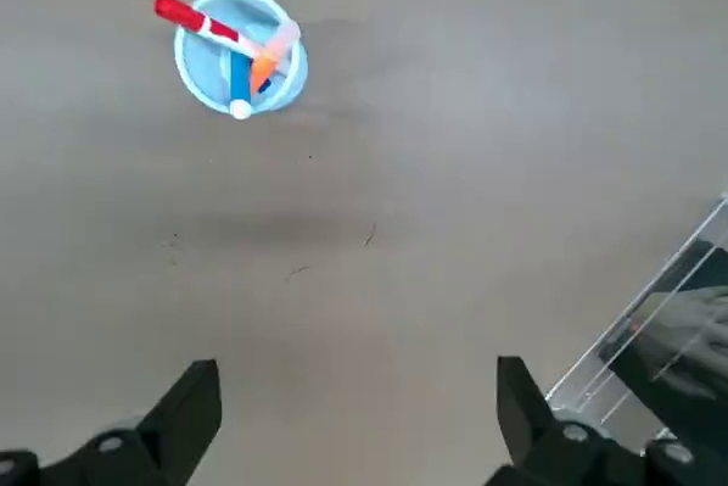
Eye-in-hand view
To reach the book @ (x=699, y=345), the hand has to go right.
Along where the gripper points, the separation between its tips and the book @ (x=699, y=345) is 25.8 centimeters.
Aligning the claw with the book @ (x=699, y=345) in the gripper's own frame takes 28.9 centimeters to the right and 11.1 centimeters down.
